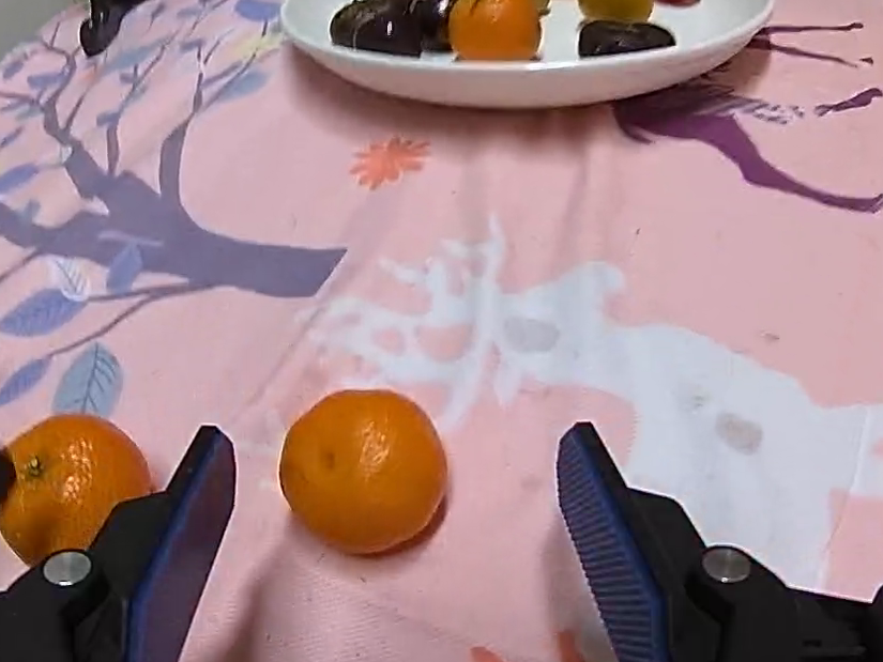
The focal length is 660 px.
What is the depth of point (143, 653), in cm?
6.7
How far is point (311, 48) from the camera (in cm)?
27.2
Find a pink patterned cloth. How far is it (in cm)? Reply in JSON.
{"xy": [882, 293], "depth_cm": 16.7}
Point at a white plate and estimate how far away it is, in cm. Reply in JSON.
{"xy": [733, 3], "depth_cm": 28.7}
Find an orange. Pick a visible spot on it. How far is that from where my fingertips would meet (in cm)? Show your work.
Where the fingertips would meet: pixel (406, 451), depth: about 12.9 cm
Orange: pixel (365, 458), depth: about 13.5 cm
Forward = object depth - fingertip depth = 13.5 - 12.9 = 0.6 cm
Right of the fingertips: about -0.9 cm
Down from the fingertips: about 0.3 cm
Distance = sqrt(forward^2 + right^2 + down^2) = sqrt(0.6^2 + (-0.9)^2 + 0.3^2) = 1.1 cm
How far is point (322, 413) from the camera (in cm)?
14.5
